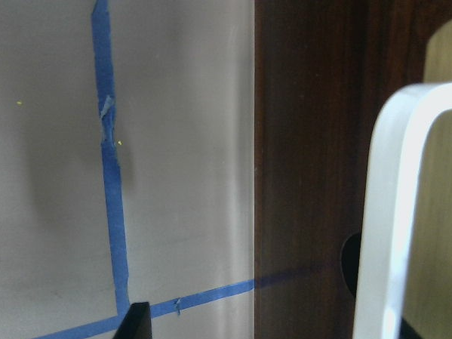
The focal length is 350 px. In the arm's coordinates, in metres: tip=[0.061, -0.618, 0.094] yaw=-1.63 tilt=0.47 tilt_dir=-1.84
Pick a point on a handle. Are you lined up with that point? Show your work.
Handle: pixel (392, 227)
Where the gripper would land: (184, 239)
Offset right in the image ≈ 0.021 m
Offset up in the image ≈ 0.050 m
Image right, in the arm's axes = (cos(yaw), sin(yaw)) = (cos(-1.63), sin(-1.63)) = (-0.059, -0.998)
Image up, in the arm's axes = (-sin(yaw), cos(yaw)) = (0.998, -0.059)
Move = offset right * image right + offset up * image up = 0.021 * (-0.059, -0.998) + 0.050 * (0.998, -0.059) = (0.049, -0.024) m
New position = tip + move = (0.061, -0.618) + (0.049, -0.024) = (0.110, -0.642) m
Distance to move = sqrt(0.049^2 + (-0.024)^2) = 0.055 m
Lined up (within 0.02 m)? 0.055 >= 0.02, so no
